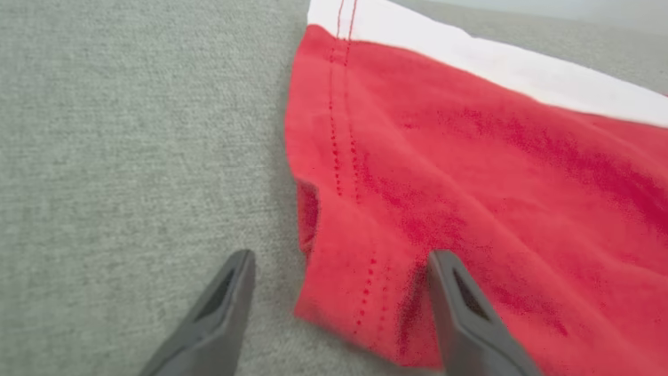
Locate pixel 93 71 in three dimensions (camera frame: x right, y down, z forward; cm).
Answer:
(-6.9, -3.3, 12.4)

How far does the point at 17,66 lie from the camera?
11.8 centimetres

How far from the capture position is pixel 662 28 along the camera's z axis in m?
0.599

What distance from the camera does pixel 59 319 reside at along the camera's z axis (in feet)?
0.264

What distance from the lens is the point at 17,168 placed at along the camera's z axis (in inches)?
3.84

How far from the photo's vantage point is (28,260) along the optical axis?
0.281ft

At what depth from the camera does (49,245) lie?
0.089m

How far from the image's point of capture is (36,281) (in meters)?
0.084

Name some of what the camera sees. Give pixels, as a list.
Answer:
- hem [372,302]

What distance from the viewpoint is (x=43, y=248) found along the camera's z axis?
88mm

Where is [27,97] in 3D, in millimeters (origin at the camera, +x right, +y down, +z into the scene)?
(-80, -24, 112)
